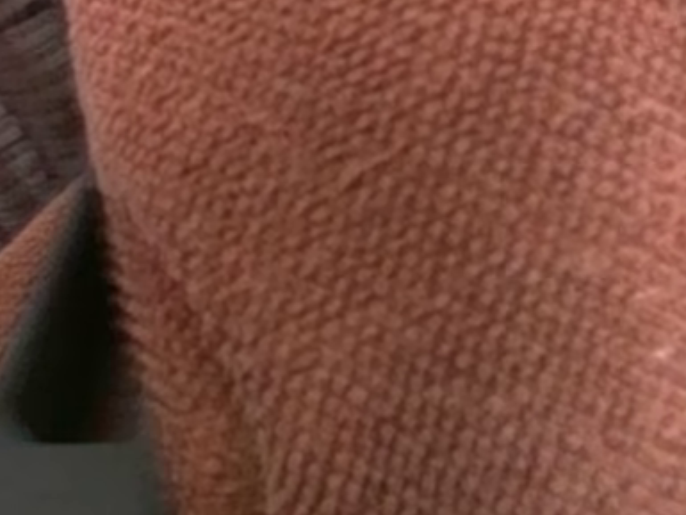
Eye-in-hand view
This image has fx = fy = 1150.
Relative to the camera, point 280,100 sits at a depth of 6.9 cm.
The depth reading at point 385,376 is 7.2 cm.
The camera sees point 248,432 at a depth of 7.6 cm.
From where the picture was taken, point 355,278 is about 7.1 cm away.
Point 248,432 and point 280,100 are 2.2 cm apart.
